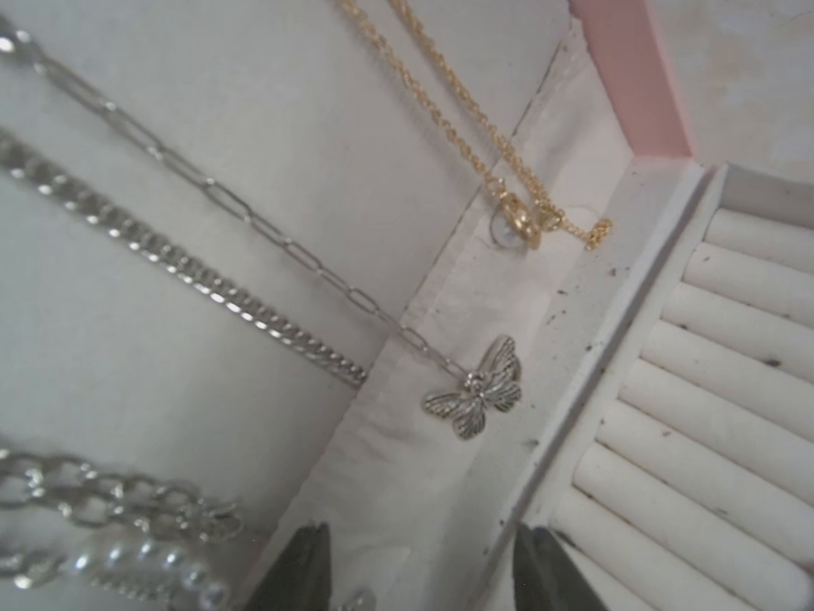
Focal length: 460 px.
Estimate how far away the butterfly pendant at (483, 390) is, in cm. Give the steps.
Physical size ~ 2.5 cm
Edges: (448, 419), (519, 361)
Size in the image = sqrt((519 - 448)**2 + (419 - 361)**2) = 92 px
Depth = focal length * physical size / size in the image = 460 * 2.5 / 92 = 12.5 cm
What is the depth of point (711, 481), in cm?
11.4
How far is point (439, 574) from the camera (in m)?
0.116
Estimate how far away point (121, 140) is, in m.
0.070
